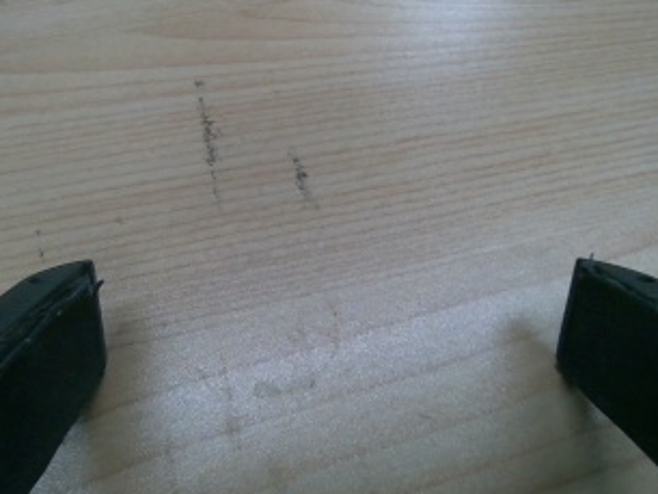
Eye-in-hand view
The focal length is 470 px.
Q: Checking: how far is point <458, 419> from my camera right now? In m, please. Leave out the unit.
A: 0.095
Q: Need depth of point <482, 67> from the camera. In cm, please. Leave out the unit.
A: 13.9
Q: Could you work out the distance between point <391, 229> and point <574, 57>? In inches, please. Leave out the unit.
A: 3.2
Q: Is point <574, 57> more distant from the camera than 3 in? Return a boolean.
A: true
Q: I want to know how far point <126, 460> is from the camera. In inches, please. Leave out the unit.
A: 3.4
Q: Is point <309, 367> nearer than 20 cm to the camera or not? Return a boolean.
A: true
